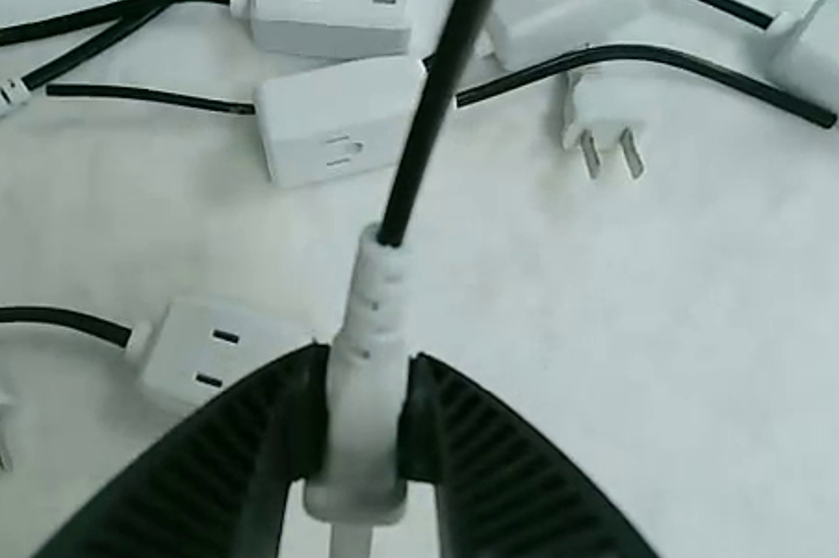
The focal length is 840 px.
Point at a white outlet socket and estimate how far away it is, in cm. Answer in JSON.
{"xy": [218, 347], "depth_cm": 21.7}
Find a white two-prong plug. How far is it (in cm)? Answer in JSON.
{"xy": [359, 468], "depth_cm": 12.3}
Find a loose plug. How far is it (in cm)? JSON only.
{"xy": [606, 134], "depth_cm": 26.0}
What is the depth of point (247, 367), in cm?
21.5
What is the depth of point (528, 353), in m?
0.237
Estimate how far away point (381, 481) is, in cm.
12.4
